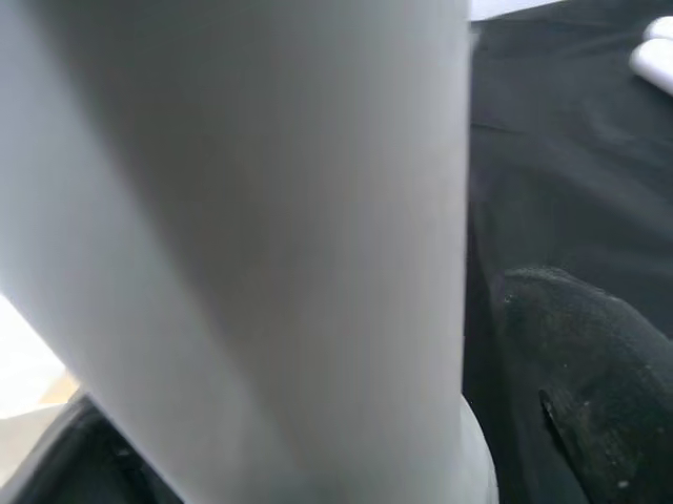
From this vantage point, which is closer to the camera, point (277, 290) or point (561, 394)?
point (561, 394)

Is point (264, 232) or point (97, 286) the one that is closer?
point (97, 286)

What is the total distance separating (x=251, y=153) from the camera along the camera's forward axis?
5.5cm

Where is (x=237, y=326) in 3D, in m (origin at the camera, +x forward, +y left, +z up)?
(0.102, 0.025, -0.019)

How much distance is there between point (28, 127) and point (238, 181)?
0.039 m

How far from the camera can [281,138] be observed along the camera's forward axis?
5.1 centimetres

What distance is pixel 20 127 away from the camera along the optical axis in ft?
0.206

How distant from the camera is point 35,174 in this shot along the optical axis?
7.6cm

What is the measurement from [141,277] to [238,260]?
0.025 m

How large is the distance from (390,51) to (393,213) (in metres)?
0.026

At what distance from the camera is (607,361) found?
64mm

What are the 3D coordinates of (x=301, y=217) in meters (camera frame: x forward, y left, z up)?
(0.097, 0.009, 0.007)

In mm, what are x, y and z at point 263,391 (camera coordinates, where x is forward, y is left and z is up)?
(105, 19, -36)

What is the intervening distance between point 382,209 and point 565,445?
0.049 meters

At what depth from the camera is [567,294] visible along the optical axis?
0.077 metres

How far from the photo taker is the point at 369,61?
6.1 cm

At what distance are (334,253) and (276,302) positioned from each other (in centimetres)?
3.7

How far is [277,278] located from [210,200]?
0.023 m

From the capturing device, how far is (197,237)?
97 millimetres

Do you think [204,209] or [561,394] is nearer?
[561,394]

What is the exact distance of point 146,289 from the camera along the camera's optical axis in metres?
0.102
